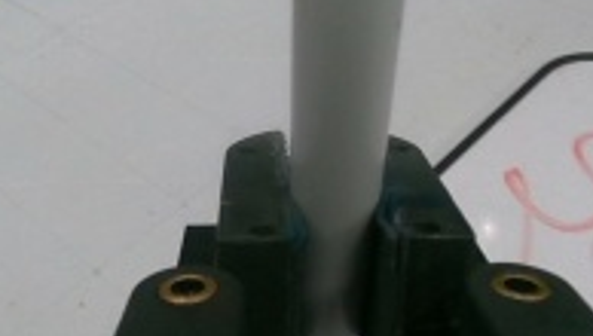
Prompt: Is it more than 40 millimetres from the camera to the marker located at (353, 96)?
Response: Yep

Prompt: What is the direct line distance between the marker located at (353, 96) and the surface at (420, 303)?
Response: Approx. 26 millimetres

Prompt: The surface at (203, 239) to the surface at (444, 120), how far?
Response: Approx. 125 millimetres

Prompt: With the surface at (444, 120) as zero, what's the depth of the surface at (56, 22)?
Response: Approx. 53 millimetres

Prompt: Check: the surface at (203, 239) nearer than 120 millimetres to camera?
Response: Yep

